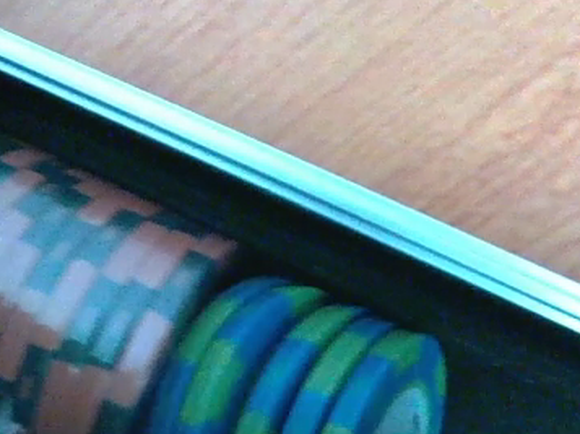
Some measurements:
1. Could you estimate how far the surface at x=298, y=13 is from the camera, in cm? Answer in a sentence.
The surface at x=298, y=13 appears at a camera distance of 10.7 cm.
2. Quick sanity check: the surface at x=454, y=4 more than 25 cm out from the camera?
no
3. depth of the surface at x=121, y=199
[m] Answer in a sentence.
The surface at x=121, y=199 has a depth from the camera of 0.079 m.
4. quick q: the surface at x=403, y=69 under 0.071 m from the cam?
no
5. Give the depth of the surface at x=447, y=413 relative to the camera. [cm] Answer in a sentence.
The surface at x=447, y=413 has a depth from the camera of 9.4 cm.
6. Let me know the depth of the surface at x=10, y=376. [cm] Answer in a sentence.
In camera coordinates, the surface at x=10, y=376 has a depth of 6.8 cm.
